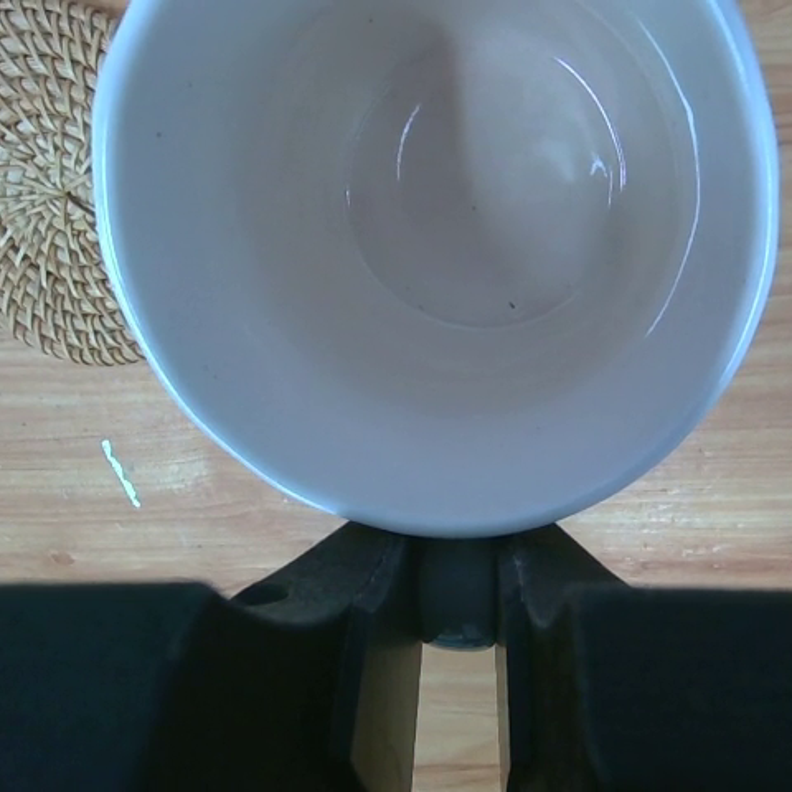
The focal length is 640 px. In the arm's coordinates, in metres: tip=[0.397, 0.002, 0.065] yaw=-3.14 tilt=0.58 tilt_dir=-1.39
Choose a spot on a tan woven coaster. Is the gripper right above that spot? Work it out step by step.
Tan woven coaster: at (35, 50)
Going straight down, the gripper lands at: (486, 410)
Offset right in the picture ≈ -0.121 m
Offset up in the picture ≈ 0.099 m
Picture right, in the arm's axes = (cos(yaw), sin(yaw)) = (cos(-3.14), sin(-3.14)) = (-1.000, -0.002)
Picture up, in the arm's axes = (-sin(yaw), cos(yaw)) = (0.002, -1.000)
Move = offset right × picture right + offset up × picture up = -0.121 × (-1.000, -0.002) + 0.099 × (0.002, -1.000) = (0.121, -0.099) m
New position = tip + move = (0.397, 0.002) + (0.121, -0.099) = (0.518, -0.097) m
Length of the move = √(0.121² + (-0.099)²) = 0.156 m
Lined up (within 0.02 m)? 0.156 ≥ 0.02, so no
